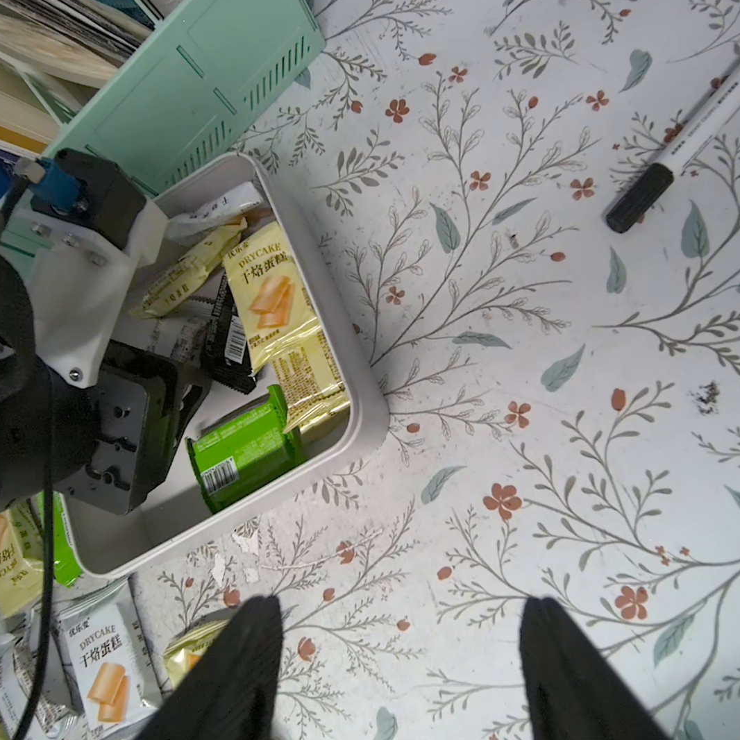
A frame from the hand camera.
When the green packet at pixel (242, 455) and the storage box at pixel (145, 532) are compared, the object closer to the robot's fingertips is the green packet.
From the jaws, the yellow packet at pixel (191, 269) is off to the left as seen in the photo.
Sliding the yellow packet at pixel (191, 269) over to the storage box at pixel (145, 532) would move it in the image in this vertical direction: down.
